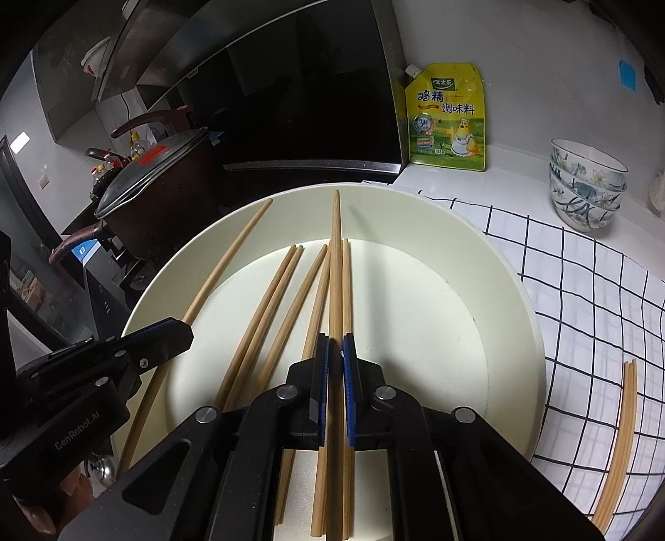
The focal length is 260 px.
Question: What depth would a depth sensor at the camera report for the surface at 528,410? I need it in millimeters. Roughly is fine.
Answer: Roughly 78 mm from the viewpoint.

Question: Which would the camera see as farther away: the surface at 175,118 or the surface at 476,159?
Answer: That would be the surface at 476,159.

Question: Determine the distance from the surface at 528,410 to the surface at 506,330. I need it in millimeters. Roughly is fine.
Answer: About 52 mm, straight-line.

